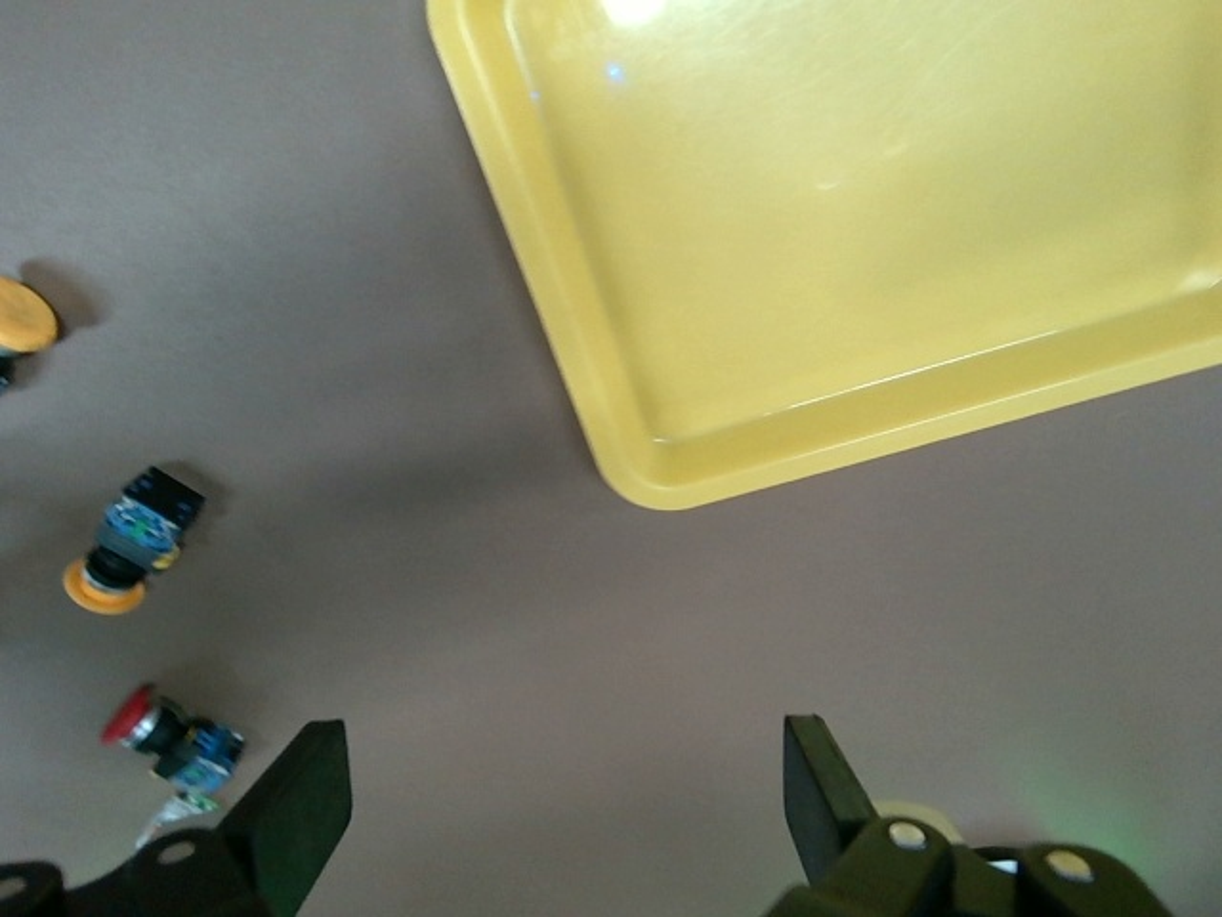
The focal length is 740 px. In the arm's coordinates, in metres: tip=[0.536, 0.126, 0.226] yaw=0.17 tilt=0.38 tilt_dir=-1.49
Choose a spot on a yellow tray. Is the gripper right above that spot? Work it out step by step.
Yellow tray: at (821, 234)
Going straight down, the gripper lands at: (603, 381)
Error right in the picture ≈ 0.099 m
Error up in the picture ≈ 0.061 m
Picture right, in the arm's axes = (cos(yaw), sin(yaw)) = (cos(0.17), sin(0.17)) = (0.986, 0.169)
Picture up, in the arm's axes = (-sin(yaw), cos(yaw)) = (-0.169, 0.986)
Move = error right * picture right + error up * picture up = 0.099 * (0.986, 0.169) + 0.061 * (-0.169, 0.986) = (0.087, 0.077) m
New position = tip + move = (0.536, 0.126) + (0.087, 0.077) = (0.623, 0.203) m
Distance to move = sqrt(0.087^2 + 0.077^2) = 0.116 m
Lined up (within 0.02 m)? 0.116 >= 0.02, so no
